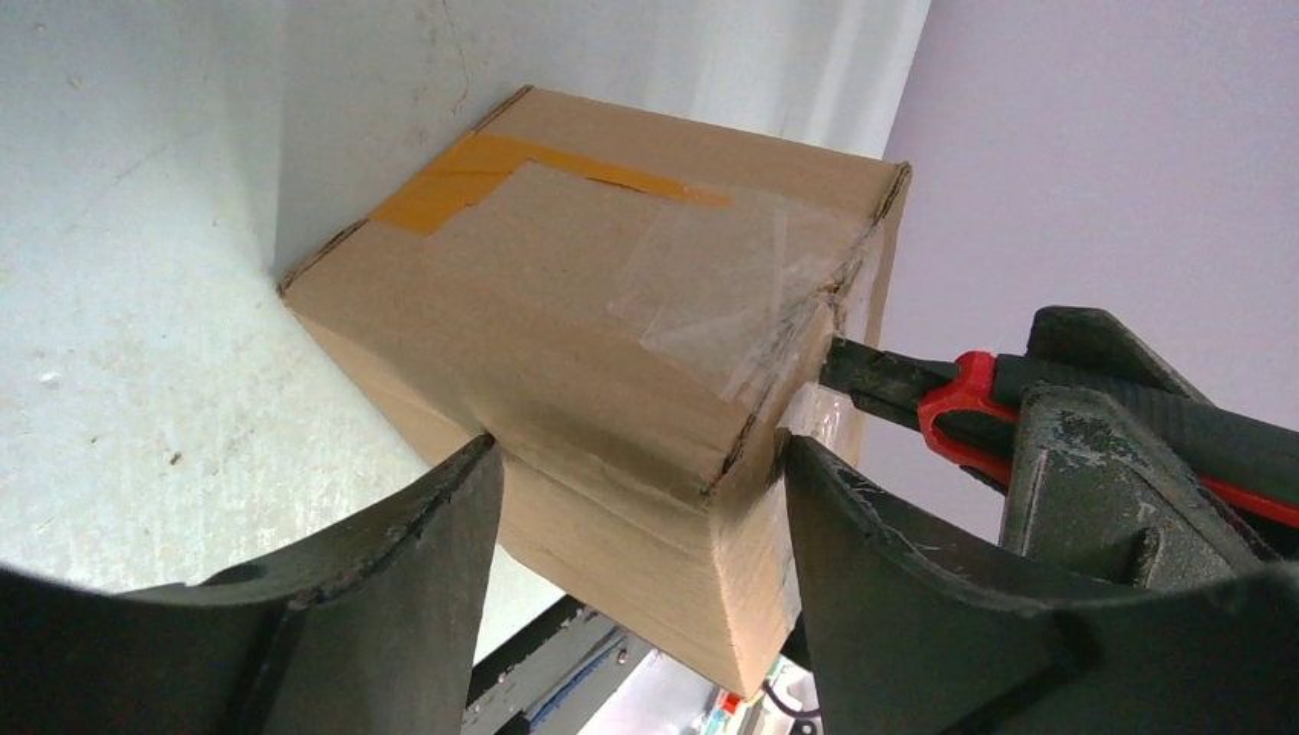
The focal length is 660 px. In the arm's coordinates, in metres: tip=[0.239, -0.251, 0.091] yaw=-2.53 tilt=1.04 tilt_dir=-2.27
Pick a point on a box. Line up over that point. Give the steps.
Box: pixel (593, 291)
Where the gripper would land: (643, 447)
Gap right in the picture ~ 0.005 m, ignoring height (the point only appears left of the landing spot because of the viewpoint)
Gap up in the picture ~ 0.033 m
Picture right, in the arm's axes = (cos(yaw), sin(yaw)) = (cos(-2.53), sin(-2.53)) = (-0.819, -0.574)
Picture up, in the arm's axes = (-sin(yaw), cos(yaw)) = (0.574, -0.819)
Move = gap right * picture right + gap up * picture up = 0.005 * (-0.819, -0.574) + 0.033 * (0.574, -0.819) = (0.015, -0.030) m
New position = tip + move = (0.239, -0.251) + (0.015, -0.030) = (0.254, -0.281) m
Length of the move = sqrt(0.015**2 + (-0.030)**2) = 0.034 m
Lined up already (within 0.02 m)? 0.034 >= 0.02, so no
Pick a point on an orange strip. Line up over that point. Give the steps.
Orange strip: pixel (461, 176)
Where the gripper would land: (643, 447)
Gap right in the picture ~ 0.026 m, ignoring height (the point only appears left of the landing spot because of the viewpoint)
Gap up in the picture ~ 0.040 m
Picture right, in the arm's axes = (cos(yaw), sin(yaw)) = (cos(-2.53), sin(-2.53)) = (-0.819, -0.574)
Picture up, in the arm's axes = (-sin(yaw), cos(yaw)) = (0.574, -0.819)
Move = gap right * picture right + gap up * picture up = 0.026 * (-0.819, -0.574) + 0.040 * (0.574, -0.819) = (0.002, -0.048) m
New position = tip + move = (0.239, -0.251) + (0.002, -0.048) = (0.241, -0.299) m
Length of the move = sqrt(0.002**2 + (-0.048)**2) = 0.048 m
Lined up already (within 0.02 m)? 0.048 >= 0.02, so no
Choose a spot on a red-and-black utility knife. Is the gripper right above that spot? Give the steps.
Red-and-black utility knife: pixel (948, 398)
Where the gripper would land: (643, 447)
Gap right in the picture ~ 0.025 m
Gap up in the picture ~ 0.020 m
Picture right, in the arm's axes = (cos(yaw), sin(yaw)) = (cos(-2.53), sin(-2.53)) = (-0.819, -0.574)
Picture up, in the arm's axes = (-sin(yaw), cos(yaw)) = (0.574, -0.819)
Move = gap right * picture right + gap up * picture up = 0.025 * (-0.819, -0.574) + 0.020 * (0.574, -0.819) = (-0.009, -0.031) m
New position = tip + move = (0.239, -0.251) + (-0.009, -0.031) = (0.230, -0.282) m
Length of the move = sqrt((-0.009)**2 + (-0.031)**2) = 0.032 m
Lined up (within 0.02 m)? 0.032 >= 0.02, so no
